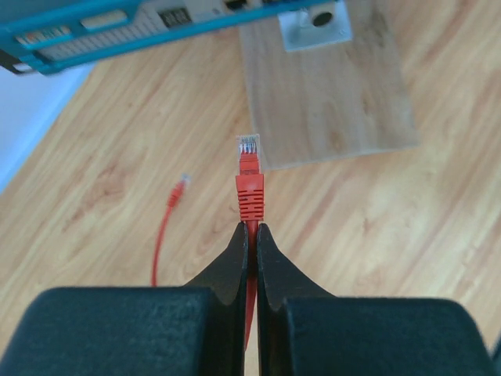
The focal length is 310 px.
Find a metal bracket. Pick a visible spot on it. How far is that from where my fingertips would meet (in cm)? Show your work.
Where the fingertips would meet: pixel (253, 232), depth ≈ 14.9 cm
Metal bracket: pixel (300, 34), depth ≈ 45.1 cm
Forward = object depth - fingertip depth = 45.1 - 14.9 = 30.2 cm
Right of the fingertips ≈ 6.7 cm
Down from the fingertips ≈ -25.2 cm
Total distance = √(forward² + right² + down²) = √(30.2² + 6.7² + (-25.2)²) = 39.9 cm
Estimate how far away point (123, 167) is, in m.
0.470
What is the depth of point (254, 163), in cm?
14.4
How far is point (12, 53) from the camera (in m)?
0.176
